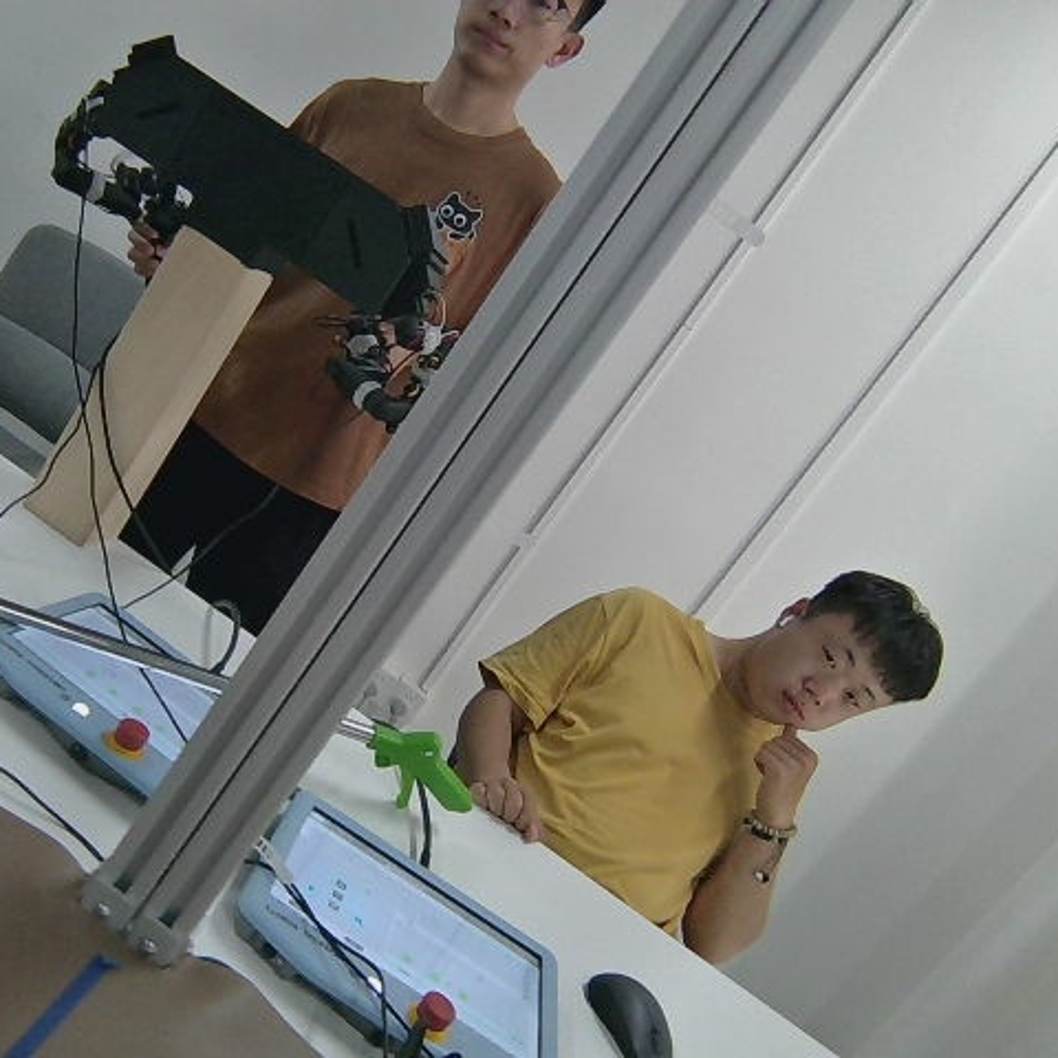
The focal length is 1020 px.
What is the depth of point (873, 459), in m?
2.301
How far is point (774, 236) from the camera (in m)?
2.265
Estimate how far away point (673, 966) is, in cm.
119.0
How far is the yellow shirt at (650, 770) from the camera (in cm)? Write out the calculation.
Physical size ~ 41.7 cm
Edge pixels: (547, 625), (713, 859)
Size in pixels = sqrt((713 - 547)**2 + (859 - 625)**2) = 287 px
Distance = focal length * physical size / size in pixels = 1020 * 41.7 / 287 = 148.2 cm
